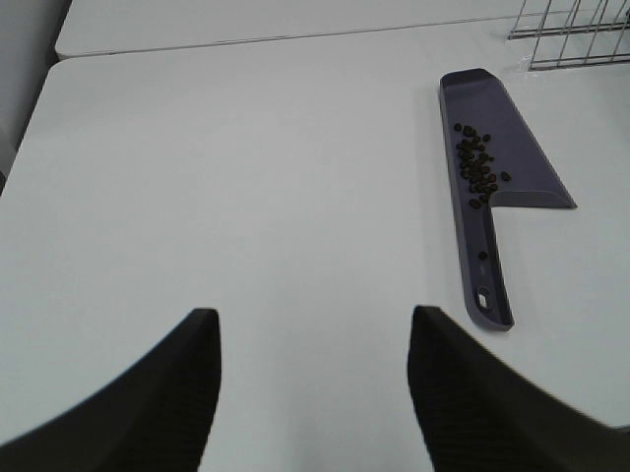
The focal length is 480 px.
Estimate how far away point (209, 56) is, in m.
0.670
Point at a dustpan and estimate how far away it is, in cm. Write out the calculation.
Pixel: (491, 138)
Edge pixels: (451, 205), (566, 190)
Apparent size = sqrt((566 - 451)**2 + (205 - 190)**2) = 116 px
Physical size ~ 12.0 cm
Distance = focal length * physical size / apparent size = 480 * 12.0 / 116 = 49.7 cm
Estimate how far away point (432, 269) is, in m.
0.435
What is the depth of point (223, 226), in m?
0.472
